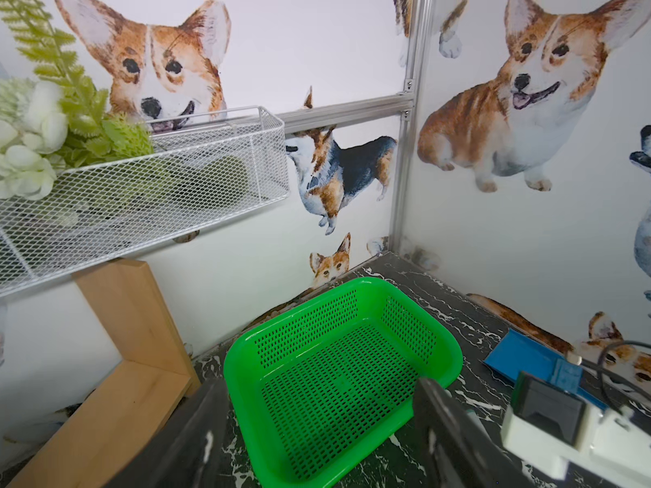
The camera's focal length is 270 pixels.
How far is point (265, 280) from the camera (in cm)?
65.7
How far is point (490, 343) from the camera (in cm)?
59.5
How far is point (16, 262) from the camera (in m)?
0.266
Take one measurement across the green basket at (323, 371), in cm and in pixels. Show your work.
Real span ≈ 37.9 cm
Edges: (245, 445), (414, 302)
Span in the image = √((414 - 245)² + (445 - 302)²) = 221 px
